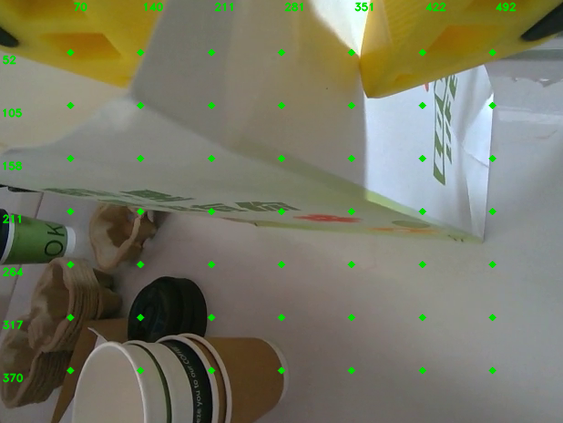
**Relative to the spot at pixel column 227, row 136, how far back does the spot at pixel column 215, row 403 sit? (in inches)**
6.5 inches

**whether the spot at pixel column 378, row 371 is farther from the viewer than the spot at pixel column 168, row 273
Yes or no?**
no

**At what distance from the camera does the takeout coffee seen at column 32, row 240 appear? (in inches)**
21.4 inches

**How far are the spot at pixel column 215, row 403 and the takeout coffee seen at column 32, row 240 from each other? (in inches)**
18.4 inches

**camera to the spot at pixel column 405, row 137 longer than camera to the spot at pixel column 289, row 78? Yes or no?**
yes

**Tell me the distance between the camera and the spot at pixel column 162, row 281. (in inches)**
15.5 inches

